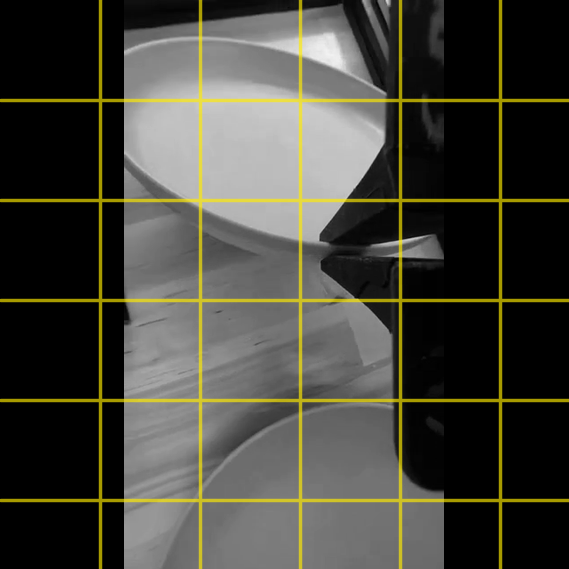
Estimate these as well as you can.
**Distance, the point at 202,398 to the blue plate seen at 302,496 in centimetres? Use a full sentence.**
Going straight from the point at 202,398 to the blue plate seen at 302,496 covers 8.1 cm.

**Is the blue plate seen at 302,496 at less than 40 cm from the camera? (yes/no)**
Yes.

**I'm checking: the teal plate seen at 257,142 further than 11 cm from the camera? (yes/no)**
Yes.

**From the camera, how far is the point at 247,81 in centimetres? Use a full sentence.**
The distance from the camera to the point at 247,81 comes out to 18.8 cm.

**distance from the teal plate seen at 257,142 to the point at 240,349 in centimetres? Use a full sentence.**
Going straight from the teal plate seen at 257,142 to the point at 240,349 covers 12.3 cm.

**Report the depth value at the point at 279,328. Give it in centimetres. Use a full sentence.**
From where the picture was taken, the point at 279,328 is about 18.8 cm away.

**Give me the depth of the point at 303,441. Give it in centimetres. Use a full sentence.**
The z-distance from the camera to the point at 303,441 is 15.9 cm.

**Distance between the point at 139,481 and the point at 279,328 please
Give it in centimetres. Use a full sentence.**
The straight-line distance between the point at 139,481 and the point at 279,328 is 11.7 cm.

